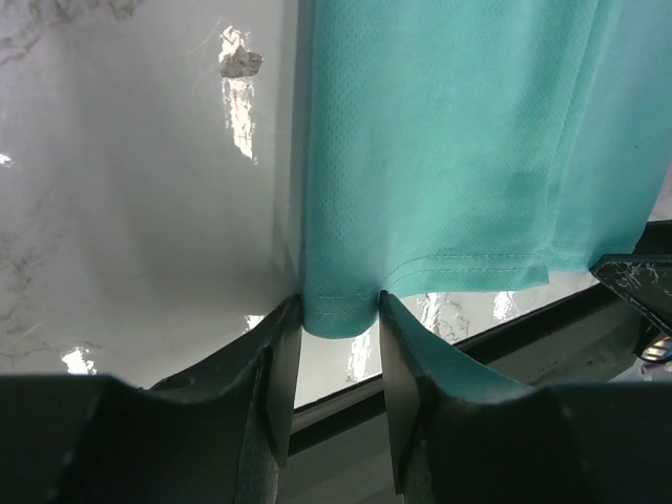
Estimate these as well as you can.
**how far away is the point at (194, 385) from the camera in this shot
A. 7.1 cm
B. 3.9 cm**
A.

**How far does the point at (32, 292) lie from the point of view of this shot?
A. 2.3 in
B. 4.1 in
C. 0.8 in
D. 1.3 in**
B.

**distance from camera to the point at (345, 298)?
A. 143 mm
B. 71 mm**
A.

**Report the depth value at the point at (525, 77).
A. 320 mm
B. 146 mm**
B.

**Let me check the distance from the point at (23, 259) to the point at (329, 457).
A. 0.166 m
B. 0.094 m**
A.

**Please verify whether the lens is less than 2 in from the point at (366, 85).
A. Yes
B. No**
B.

